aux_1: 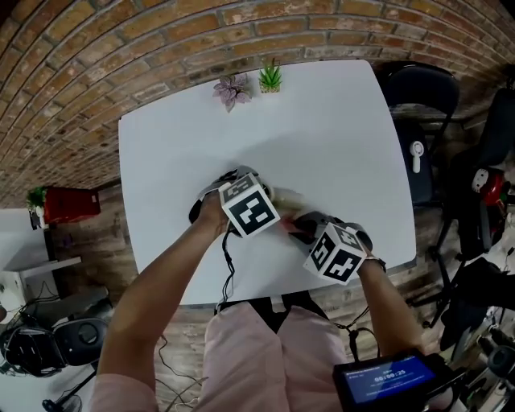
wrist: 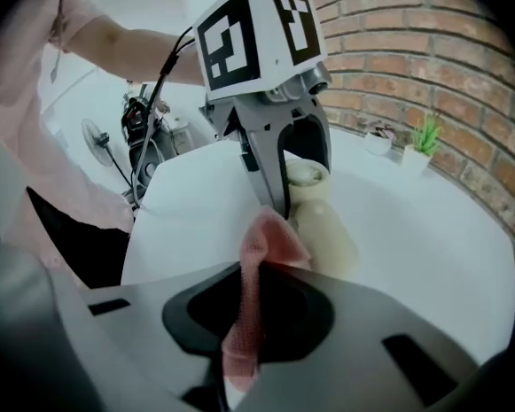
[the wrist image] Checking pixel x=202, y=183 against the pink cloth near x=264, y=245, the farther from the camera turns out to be pixel x=202, y=183.
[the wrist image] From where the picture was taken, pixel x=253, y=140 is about 9.1 centimetres away.
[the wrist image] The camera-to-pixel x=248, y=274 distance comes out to 9.3 centimetres.
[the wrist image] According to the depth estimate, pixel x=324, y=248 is 11.3 centimetres from the camera.
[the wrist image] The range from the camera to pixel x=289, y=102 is 9.4 centimetres.
